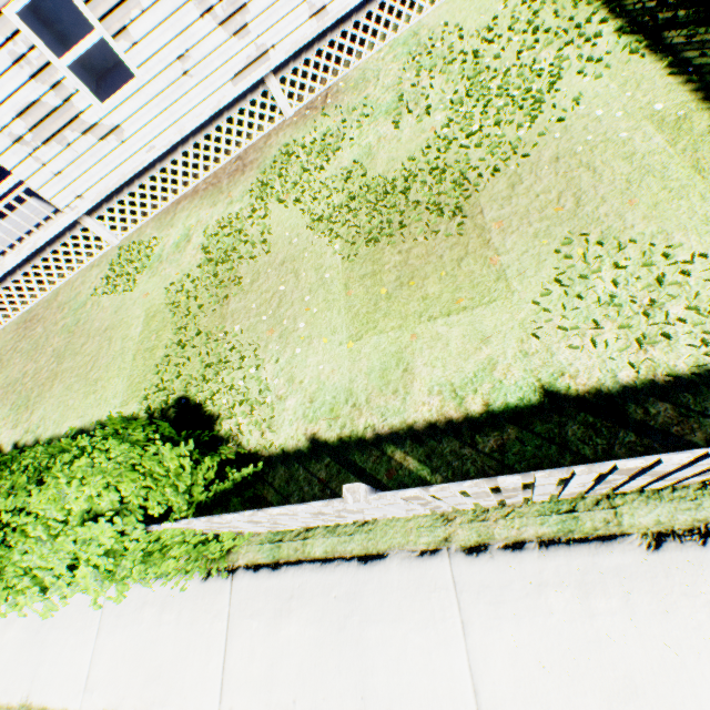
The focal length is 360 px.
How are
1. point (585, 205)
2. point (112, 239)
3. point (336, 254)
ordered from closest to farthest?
point (585, 205) → point (336, 254) → point (112, 239)

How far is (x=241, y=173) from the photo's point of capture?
7.58 m

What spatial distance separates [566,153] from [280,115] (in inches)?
242

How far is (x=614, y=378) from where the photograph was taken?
315 centimetres

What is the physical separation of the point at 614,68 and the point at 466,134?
1.99 m

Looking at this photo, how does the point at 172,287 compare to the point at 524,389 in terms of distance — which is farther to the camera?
the point at 172,287

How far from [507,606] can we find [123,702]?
12.6 feet

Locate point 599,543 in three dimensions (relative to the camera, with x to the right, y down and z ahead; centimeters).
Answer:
(181, 139, 263)

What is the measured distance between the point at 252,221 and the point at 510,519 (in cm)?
614

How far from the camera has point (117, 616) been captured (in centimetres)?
394

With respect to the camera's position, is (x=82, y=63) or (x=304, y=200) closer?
(x=304, y=200)

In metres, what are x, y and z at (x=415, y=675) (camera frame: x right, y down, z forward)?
(0.46, 2.45, 2.71)

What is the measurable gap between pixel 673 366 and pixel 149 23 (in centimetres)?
897

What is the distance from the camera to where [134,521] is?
258 cm

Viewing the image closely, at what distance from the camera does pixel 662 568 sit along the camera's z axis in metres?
2.45

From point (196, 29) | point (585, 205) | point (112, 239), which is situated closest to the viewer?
point (585, 205)

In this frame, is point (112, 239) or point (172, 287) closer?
point (172, 287)

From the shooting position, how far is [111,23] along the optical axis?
19.3 feet

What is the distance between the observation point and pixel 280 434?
14.0ft

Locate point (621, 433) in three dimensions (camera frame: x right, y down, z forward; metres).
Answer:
(2.22, 0.65, 2.96)

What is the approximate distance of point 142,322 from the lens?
653 centimetres

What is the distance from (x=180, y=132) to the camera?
7.21 metres

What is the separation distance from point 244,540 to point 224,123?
26.3 ft
